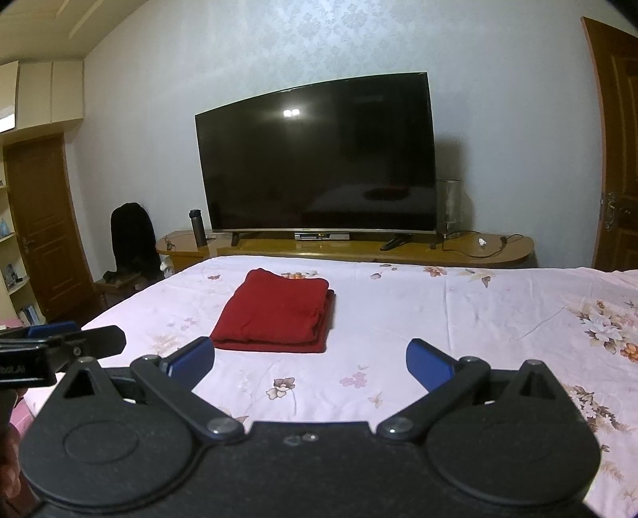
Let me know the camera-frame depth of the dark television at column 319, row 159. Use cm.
123.7 cm
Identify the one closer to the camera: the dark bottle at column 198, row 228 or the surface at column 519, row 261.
the surface at column 519, row 261
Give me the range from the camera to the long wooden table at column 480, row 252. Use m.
1.098 m
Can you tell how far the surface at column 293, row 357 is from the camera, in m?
0.538 m
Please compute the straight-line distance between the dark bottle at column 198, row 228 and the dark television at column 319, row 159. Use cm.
73.7 cm
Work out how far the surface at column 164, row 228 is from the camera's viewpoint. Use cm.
211.2 cm
